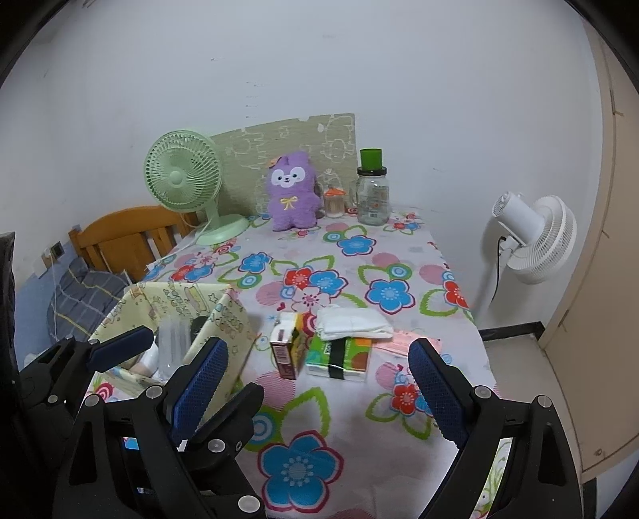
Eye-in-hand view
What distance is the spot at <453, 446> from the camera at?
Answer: 17.5 centimetres
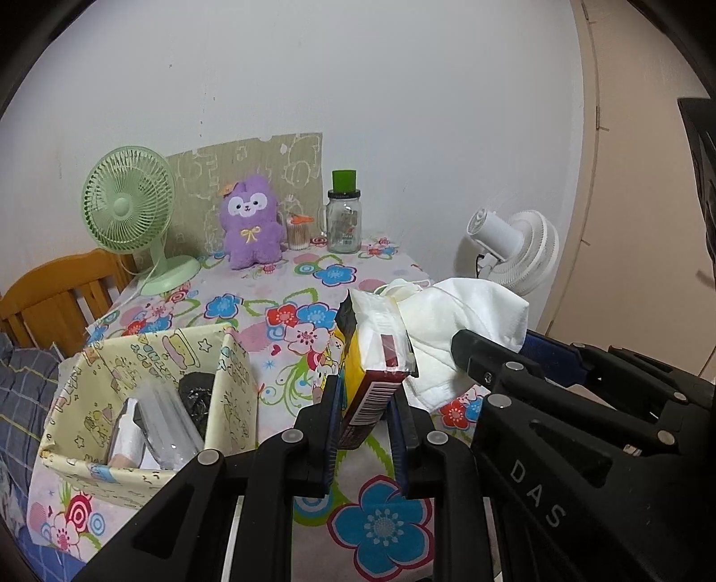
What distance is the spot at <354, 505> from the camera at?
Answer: 18.9 centimetres
